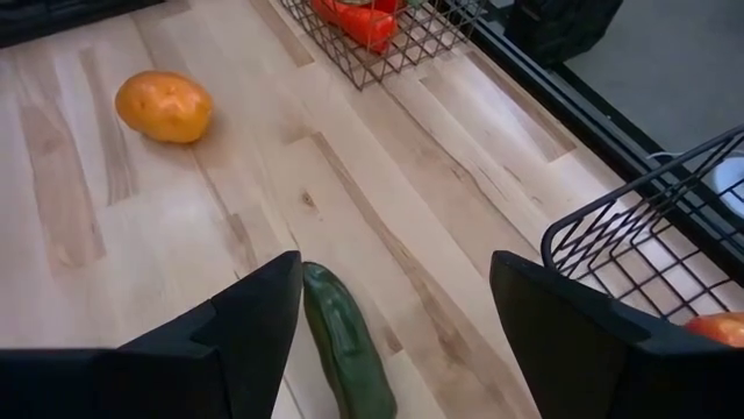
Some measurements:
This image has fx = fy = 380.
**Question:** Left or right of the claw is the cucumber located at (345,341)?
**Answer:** left

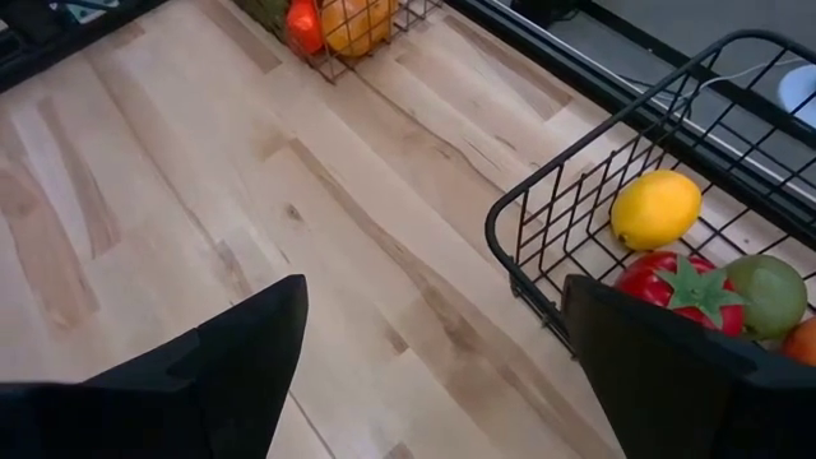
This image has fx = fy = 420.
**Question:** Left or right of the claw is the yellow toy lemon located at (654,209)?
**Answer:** right

